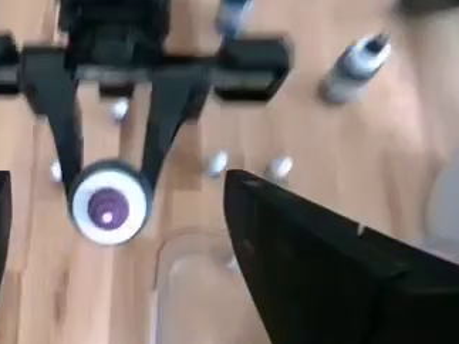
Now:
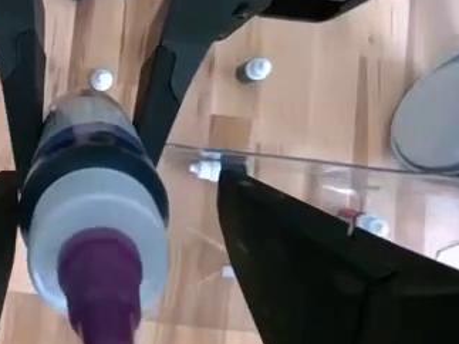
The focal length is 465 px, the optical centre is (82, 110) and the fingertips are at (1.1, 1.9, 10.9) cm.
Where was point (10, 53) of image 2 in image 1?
[63, 131]
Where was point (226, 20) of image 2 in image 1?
[187, 102]
